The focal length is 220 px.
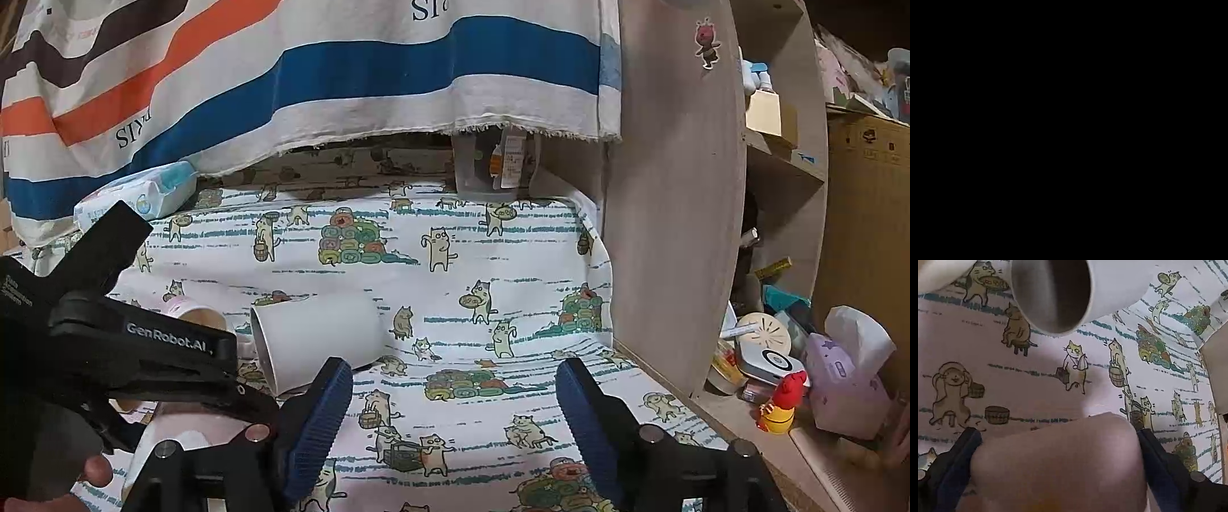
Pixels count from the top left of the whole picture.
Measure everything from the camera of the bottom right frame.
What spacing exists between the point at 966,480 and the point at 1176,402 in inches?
10.30

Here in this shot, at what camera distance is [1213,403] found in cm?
35.2

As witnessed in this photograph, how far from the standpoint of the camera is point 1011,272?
0.510ft

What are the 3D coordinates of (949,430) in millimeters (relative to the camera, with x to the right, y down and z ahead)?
(-75, 28, 117)

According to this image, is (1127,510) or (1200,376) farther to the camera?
(1200,376)

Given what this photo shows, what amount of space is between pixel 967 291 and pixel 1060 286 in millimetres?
83

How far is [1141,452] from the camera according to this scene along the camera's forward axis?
9.8 centimetres

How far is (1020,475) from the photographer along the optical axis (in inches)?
3.29

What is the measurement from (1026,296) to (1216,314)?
0.386m

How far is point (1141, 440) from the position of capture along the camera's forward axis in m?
0.103

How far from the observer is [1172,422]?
25.3 cm

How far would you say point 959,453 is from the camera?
0.271 feet

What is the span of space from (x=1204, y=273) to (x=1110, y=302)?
0.844 ft

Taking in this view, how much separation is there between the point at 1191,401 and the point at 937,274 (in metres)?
0.349

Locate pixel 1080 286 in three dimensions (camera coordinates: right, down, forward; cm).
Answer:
(0.9, -9.3, 19.0)

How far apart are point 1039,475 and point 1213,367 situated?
16.41 inches

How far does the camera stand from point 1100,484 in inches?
3.32

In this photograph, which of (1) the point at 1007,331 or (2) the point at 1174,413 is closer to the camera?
(1) the point at 1007,331

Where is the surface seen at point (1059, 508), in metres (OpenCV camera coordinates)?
(-0.005, 0.051, 0.081)

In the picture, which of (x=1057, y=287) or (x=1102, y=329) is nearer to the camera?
(x=1057, y=287)

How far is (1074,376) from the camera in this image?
18.2cm

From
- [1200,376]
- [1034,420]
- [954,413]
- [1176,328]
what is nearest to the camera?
[954,413]

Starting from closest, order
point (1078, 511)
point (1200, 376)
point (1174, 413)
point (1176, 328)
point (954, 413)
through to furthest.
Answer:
point (1078, 511) → point (954, 413) → point (1174, 413) → point (1200, 376) → point (1176, 328)
